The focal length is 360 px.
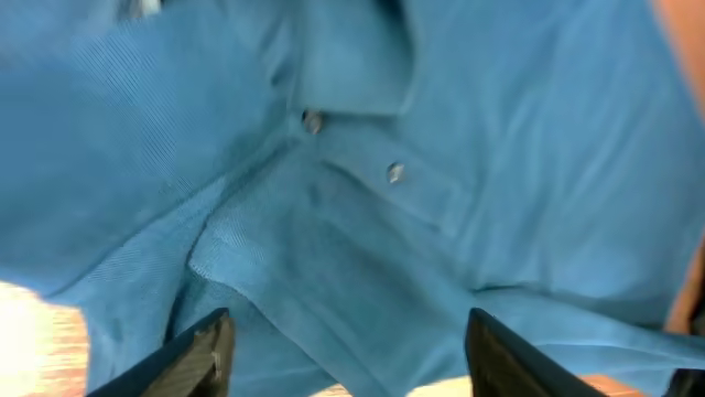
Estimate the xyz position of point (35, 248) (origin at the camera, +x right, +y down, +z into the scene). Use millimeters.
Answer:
(-119, 18, 133)

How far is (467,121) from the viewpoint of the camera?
9.32 inches

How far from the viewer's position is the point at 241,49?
0.159 meters

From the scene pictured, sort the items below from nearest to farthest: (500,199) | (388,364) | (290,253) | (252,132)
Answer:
(252,132) → (290,253) → (388,364) → (500,199)

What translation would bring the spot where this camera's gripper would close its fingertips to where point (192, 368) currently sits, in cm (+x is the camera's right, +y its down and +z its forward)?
(-3.1, 0.0, -2.4)

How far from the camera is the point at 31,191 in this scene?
130 millimetres

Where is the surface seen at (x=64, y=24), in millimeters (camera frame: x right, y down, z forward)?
(-104, -63, 128)

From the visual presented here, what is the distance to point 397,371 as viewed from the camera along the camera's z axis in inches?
9.68

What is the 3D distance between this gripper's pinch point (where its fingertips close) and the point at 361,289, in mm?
124

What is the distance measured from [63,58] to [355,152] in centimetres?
13.0

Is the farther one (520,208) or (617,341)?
(617,341)

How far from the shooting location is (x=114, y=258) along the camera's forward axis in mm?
148

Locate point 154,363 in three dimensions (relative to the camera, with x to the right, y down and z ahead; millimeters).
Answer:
(-36, 30, 64)

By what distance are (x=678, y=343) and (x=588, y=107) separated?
406 millimetres

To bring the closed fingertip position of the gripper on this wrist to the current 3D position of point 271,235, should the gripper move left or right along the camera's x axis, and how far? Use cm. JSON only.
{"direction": "left", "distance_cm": 4.1}

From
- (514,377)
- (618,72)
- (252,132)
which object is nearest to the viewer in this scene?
(514,377)

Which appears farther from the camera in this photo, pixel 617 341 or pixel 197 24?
pixel 617 341

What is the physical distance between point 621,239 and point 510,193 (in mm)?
210

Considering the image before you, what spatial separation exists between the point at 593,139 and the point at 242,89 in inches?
12.14

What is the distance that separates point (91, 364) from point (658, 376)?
26.44 inches

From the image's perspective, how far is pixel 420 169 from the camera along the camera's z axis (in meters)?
0.224

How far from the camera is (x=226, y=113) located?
0.161m

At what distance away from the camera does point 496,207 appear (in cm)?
26.8

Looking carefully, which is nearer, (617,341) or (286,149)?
(286,149)

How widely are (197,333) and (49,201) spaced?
0.104 metres

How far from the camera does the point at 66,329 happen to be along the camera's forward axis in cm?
14.4

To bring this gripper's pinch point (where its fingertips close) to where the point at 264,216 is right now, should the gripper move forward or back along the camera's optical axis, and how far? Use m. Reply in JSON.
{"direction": "forward", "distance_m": 0.083}
